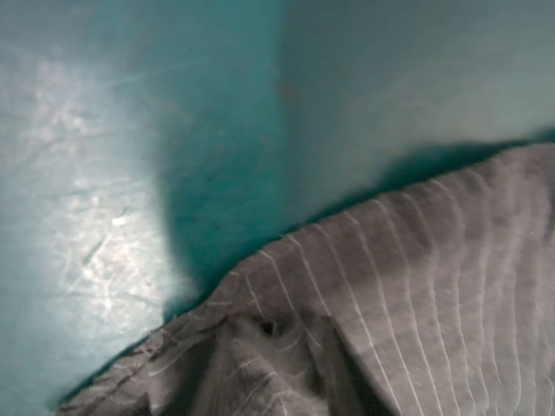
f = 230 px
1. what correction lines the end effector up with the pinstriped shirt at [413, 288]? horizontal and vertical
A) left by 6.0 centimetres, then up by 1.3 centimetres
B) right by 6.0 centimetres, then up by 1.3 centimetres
B
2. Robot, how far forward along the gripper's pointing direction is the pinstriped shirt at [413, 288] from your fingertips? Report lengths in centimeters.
1.1 centimetres
